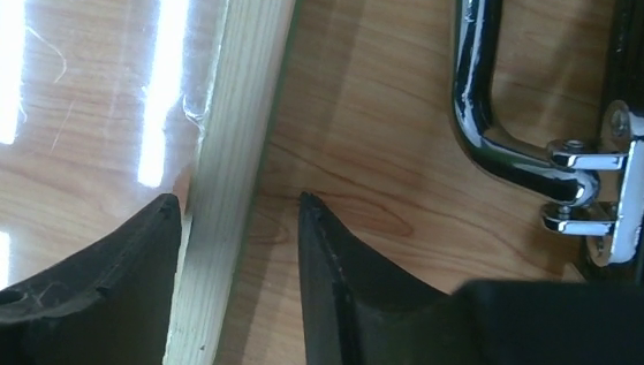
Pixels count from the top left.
(1) Is the point at column 108, row 245 nearer the camera than the point at column 221, row 190, or is it the reverse?
Solution: The point at column 108, row 245.
(2) Find the distance between the point at column 220, row 158 and the camera. Measure in millimeters.
Solution: 136 mm.
(3) Which has the larger depth value, the point at column 277, row 65 or the point at column 266, row 184?
Solution: The point at column 266, row 184.
(4) Looking at this photo, what's the depth of the point at column 264, row 115, in millimeters?
Solution: 134 mm.
(5) What is the distance between the camera and the point at column 207, row 240, in millimeters?
Solution: 146 mm.
(6) What is the true 3D distance from the point at column 266, row 184 to the point at column 207, row 240, in millimeters?
Solution: 24 mm.
